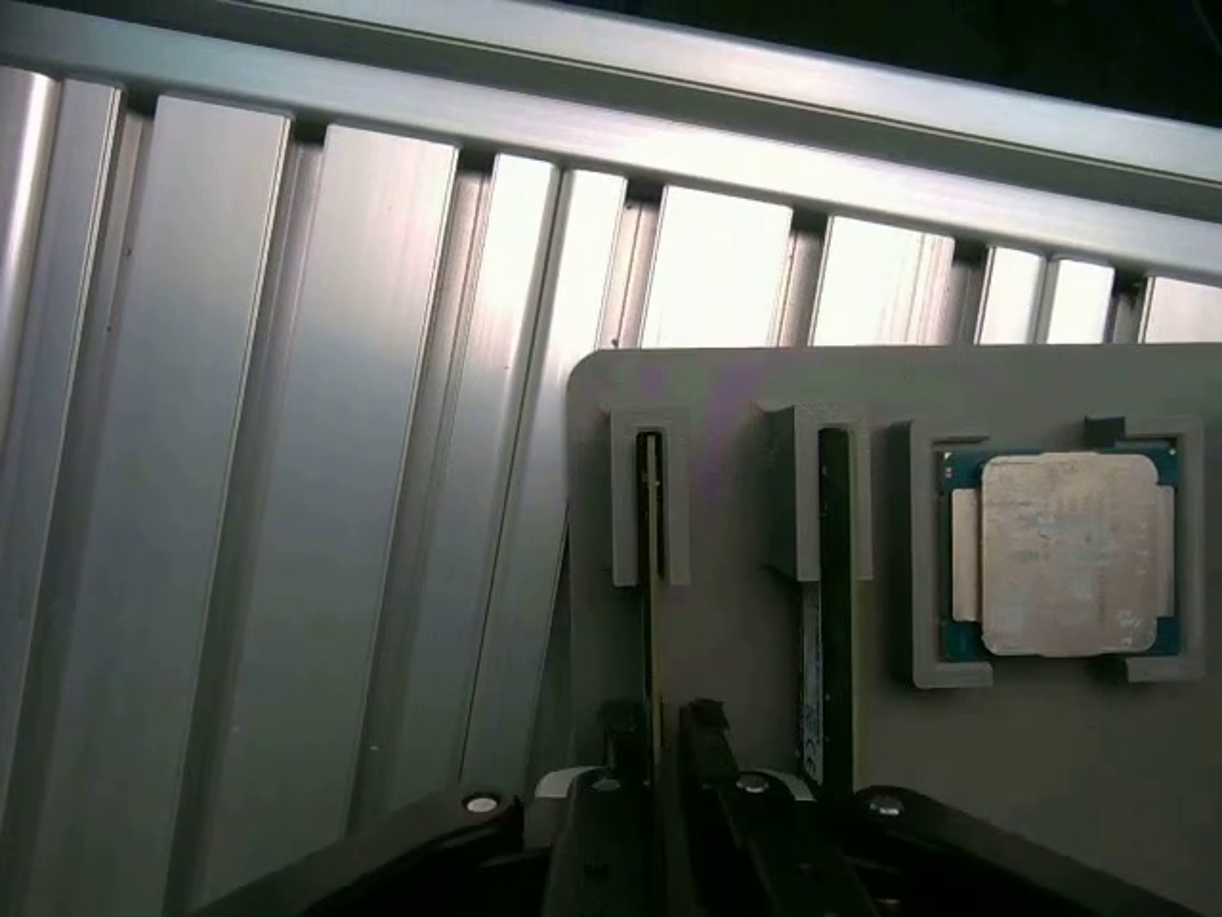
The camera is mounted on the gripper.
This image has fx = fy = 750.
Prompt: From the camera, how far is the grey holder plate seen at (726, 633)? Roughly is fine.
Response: Around 17 cm.

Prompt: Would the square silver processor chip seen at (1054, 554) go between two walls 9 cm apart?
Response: yes

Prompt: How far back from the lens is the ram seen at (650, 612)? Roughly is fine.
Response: Looks like 15 cm.

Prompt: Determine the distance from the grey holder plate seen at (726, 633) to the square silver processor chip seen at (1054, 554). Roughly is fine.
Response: Close to 7 cm.

